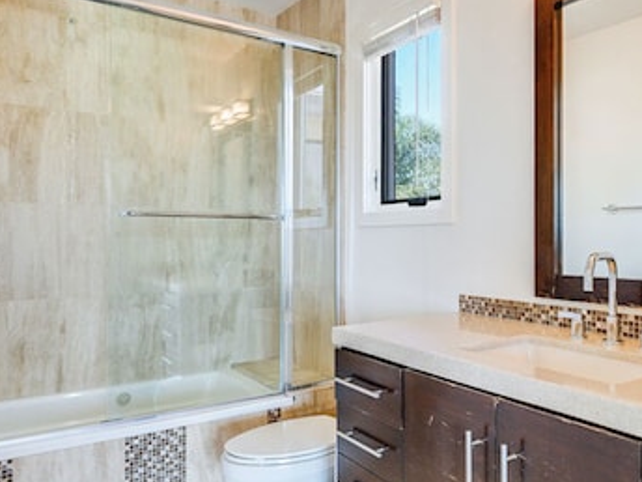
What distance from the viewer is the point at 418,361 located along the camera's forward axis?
1444mm

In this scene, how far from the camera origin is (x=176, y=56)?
2968mm

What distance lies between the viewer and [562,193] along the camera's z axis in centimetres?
164

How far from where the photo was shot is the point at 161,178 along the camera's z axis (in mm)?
3091

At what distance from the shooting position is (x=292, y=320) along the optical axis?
2889 millimetres

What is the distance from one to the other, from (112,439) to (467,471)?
1.63 m

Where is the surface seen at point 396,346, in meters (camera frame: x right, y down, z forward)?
(0.22, 0.30, 1.53)

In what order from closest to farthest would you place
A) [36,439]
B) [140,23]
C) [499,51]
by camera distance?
[499,51]
[36,439]
[140,23]

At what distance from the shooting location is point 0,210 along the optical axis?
9.38 feet

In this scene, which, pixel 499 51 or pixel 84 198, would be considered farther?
pixel 84 198

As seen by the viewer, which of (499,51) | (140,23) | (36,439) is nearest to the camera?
(499,51)

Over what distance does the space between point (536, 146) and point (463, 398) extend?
0.89 metres

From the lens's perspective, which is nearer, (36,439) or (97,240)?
(36,439)

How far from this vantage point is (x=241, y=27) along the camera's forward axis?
8.85ft

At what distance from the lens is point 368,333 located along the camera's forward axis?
1.70 meters

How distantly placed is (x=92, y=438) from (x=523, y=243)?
185 centimetres

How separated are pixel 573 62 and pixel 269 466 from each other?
5.59ft

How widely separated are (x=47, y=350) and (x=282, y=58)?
1857 mm

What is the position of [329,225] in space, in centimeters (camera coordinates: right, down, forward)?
(6, -8, 290)

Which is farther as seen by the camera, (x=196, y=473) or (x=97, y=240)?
(x=97, y=240)

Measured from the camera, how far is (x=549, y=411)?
1.08 metres

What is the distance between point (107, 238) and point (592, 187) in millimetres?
2381

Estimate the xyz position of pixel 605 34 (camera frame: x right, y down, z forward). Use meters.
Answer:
(0.86, -0.63, 1.53)
